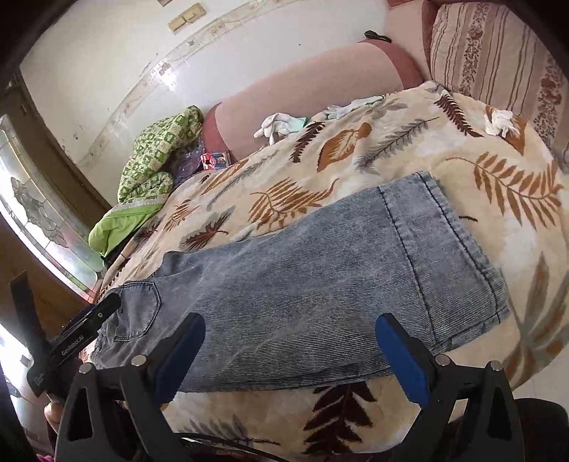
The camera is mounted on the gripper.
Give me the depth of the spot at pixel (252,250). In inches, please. 10.3 inches
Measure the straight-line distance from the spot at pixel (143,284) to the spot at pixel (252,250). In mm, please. 231 millimeters
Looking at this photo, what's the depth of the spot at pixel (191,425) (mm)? 170 millimeters
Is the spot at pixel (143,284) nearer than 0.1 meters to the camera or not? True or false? False
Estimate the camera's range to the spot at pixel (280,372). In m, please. 0.155 meters
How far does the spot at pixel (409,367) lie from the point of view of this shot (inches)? 2.6 inches
